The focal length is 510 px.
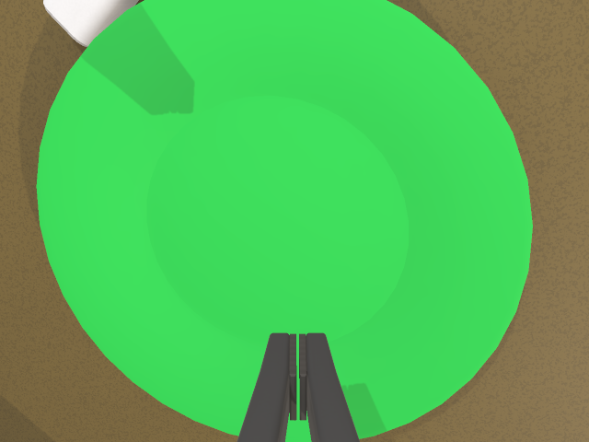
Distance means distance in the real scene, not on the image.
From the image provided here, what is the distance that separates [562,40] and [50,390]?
0.304 meters

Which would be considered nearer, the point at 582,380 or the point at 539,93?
the point at 539,93

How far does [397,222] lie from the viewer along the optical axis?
21.3 centimetres

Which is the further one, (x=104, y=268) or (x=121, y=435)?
(x=121, y=435)

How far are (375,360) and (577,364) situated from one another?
0.088 metres

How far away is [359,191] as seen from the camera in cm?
21.2

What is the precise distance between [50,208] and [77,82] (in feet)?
0.194

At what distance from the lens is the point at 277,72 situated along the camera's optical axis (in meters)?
0.198

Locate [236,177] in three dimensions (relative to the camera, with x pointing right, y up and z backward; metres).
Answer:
(-0.025, 0.019, -0.220)

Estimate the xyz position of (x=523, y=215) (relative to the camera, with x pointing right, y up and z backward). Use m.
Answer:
(0.084, 0.002, -0.188)

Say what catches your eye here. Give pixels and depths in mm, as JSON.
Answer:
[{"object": "plate", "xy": [284, 203], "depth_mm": 220}]

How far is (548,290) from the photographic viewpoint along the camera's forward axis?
0.215 m

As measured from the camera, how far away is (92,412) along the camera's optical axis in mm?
290

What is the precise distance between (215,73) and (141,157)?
5.1 centimetres

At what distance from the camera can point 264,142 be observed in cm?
21.2

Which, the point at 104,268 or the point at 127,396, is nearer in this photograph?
the point at 104,268

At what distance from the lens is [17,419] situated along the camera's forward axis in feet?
0.999

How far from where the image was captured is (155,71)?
0.664ft
